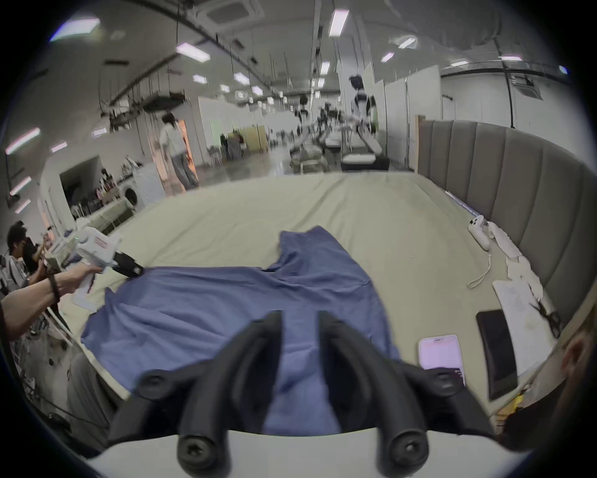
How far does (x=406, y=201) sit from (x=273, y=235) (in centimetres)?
47.6

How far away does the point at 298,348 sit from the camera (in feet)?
0.692

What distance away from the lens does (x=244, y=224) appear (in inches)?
19.42

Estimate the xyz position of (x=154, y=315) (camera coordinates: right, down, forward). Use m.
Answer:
(-0.277, 0.147, 0.244)

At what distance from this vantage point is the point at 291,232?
0.426 m

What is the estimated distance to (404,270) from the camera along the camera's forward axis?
12.12 inches

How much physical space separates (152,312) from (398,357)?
16.96 inches

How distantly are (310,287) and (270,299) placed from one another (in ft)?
0.239

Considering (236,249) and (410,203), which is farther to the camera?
(410,203)

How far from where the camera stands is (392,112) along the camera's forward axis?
2.728 metres

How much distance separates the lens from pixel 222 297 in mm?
292

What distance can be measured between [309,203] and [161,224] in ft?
1.890

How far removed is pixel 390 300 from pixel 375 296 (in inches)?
1.06

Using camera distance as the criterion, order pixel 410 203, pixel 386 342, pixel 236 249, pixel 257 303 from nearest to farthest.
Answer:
pixel 386 342 < pixel 257 303 < pixel 236 249 < pixel 410 203

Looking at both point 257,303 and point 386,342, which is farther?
point 257,303

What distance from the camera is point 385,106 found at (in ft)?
9.728

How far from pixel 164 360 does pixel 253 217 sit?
433mm

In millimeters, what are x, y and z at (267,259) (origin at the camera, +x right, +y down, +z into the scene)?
(-66, 42, 367)

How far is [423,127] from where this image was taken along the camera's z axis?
0.698 meters

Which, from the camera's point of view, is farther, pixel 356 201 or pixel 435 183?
pixel 435 183

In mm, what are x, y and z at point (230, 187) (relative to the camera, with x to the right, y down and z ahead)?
(-332, -253, 803)

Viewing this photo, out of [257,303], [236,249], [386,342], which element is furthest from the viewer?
[236,249]

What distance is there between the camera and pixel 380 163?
84.63 inches
